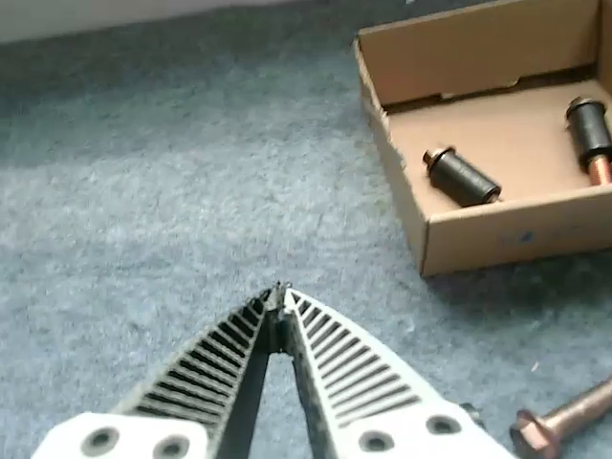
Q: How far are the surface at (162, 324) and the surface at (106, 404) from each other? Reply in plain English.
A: Roughly 4 centimetres.
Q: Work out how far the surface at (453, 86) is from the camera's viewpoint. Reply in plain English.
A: About 28 centimetres.
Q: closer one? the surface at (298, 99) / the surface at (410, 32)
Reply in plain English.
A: That's the surface at (410, 32).
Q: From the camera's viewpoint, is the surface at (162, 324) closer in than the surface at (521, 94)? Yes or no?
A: Yes
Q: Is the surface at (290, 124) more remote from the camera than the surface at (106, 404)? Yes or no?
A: Yes
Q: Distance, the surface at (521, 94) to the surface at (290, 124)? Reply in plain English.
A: The distance is about 16 centimetres.
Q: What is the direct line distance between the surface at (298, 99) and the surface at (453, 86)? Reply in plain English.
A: It comes to 11 centimetres.
